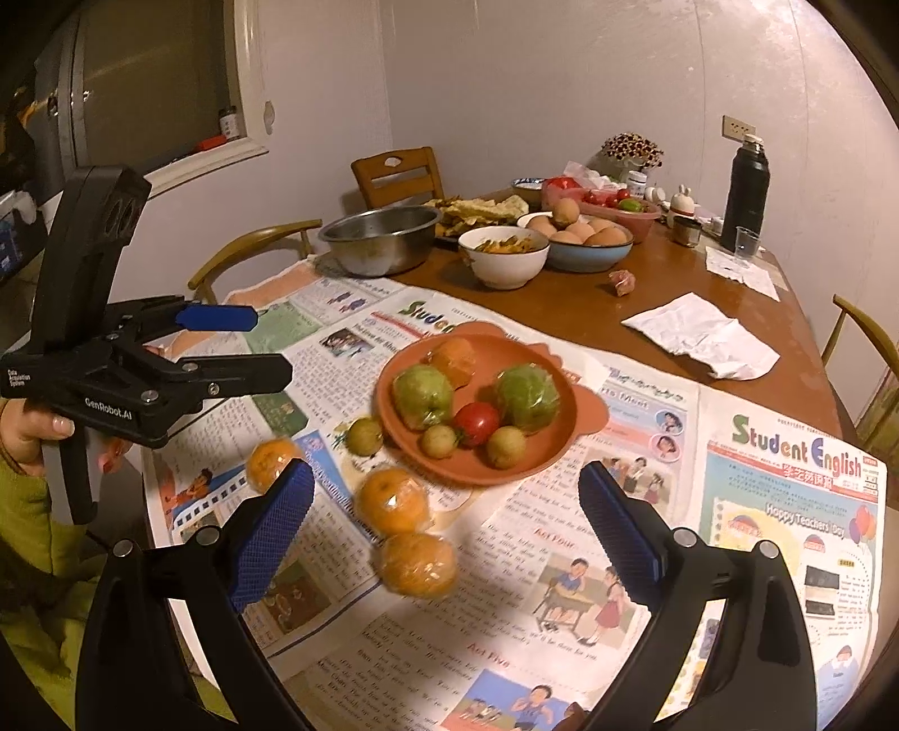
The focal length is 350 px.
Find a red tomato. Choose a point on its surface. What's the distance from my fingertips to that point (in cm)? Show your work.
Where the fingertips would meet: at (448, 465), depth ~ 12.9 cm
Red tomato: at (476, 420), depth ~ 22.2 cm
Ahead = object depth - fingertip depth = 22.2 - 12.9 = 9.3 cm
Right of the fingertips ~ 1.9 cm
Down from the fingertips ~ -0.4 cm
Total distance = sqrt(ahead**2 + right**2 + down**2) = sqrt(9.3**2 + 1.9**2 + (-0.4)**2) = 9.5 cm
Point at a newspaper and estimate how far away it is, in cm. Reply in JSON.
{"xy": [538, 628], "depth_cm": 13.9}
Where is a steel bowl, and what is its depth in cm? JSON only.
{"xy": [382, 242], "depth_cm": 42.2}
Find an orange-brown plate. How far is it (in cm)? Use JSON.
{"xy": [582, 409], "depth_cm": 22.2}
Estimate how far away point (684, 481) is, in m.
0.192
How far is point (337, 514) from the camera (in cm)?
20.1
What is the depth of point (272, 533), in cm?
7.8
